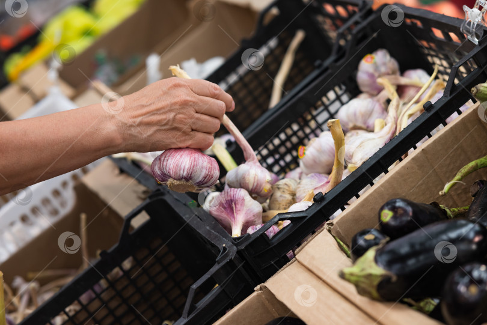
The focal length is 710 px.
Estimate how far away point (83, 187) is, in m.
1.015
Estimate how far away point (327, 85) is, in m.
0.839
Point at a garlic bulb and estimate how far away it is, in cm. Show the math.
Position in the image: (371, 140)
Endpoints: (349, 167), (399, 100)
Size in the image = sqrt((399 - 349)^2 + (167 - 100)^2) = 84 px
Real size ≈ 8.8 cm
Distance = focal length * real size / size in the image = 710 * 8.8 / 84 = 74.4 cm
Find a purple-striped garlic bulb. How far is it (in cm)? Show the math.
Position in the image: (248, 169)
Endpoints: (225, 115), (262, 201)
Size in the image = sqrt((262 - 225)^2 + (201 - 115)^2) = 94 px
Real size ≈ 9.9 cm
Distance = focal length * real size / size in the image = 710 * 9.9 / 94 = 74.8 cm
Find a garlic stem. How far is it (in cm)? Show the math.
Position in the image: (225, 122)
Endpoints: (174, 65), (257, 159)
Size in the image = sqrt((257 - 174)^2 + (159 - 65)^2) = 125 px
Real size ≈ 13.6 cm
Distance = focal length * real size / size in the image = 710 * 13.6 / 125 = 77.2 cm
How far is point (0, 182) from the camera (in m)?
0.678
